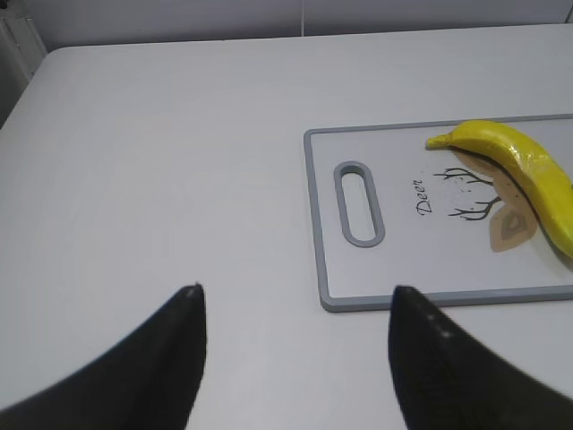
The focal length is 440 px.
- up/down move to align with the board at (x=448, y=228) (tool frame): down by 97 millimeters
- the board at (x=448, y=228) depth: 419 millimeters
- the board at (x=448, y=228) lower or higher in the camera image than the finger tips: higher
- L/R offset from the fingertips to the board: right by 148 millimeters
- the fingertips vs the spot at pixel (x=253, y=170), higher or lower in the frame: lower
